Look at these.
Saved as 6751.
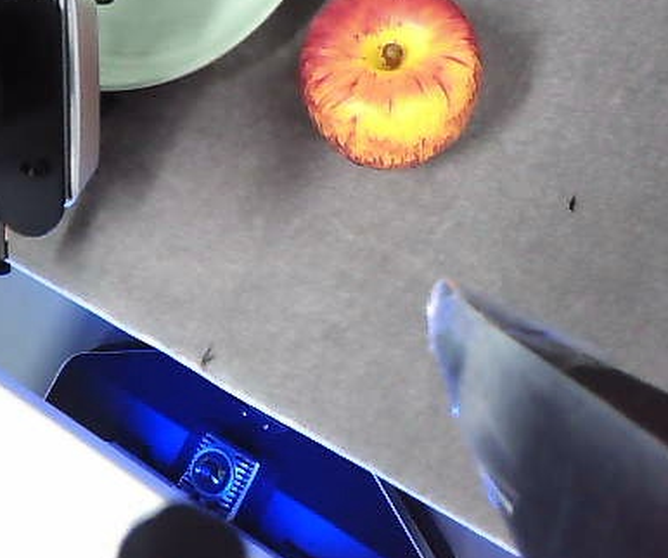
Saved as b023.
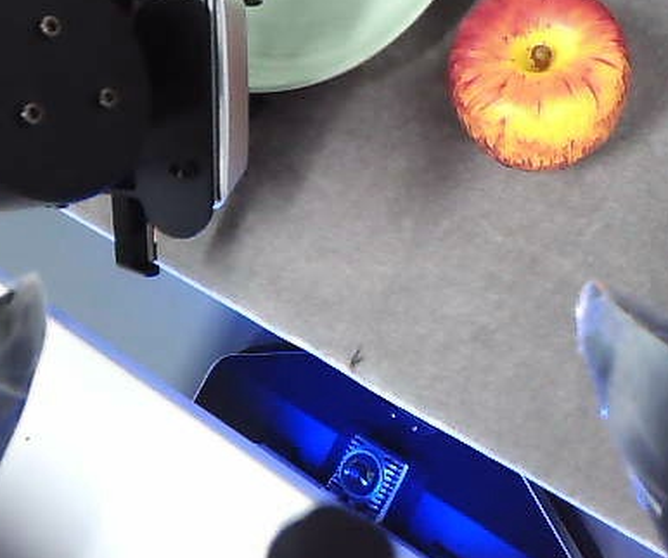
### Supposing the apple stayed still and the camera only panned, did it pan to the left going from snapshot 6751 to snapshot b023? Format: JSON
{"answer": "yes"}

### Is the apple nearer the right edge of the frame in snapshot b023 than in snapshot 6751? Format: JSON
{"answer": "yes"}

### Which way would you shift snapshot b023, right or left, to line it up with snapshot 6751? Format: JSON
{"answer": "left"}

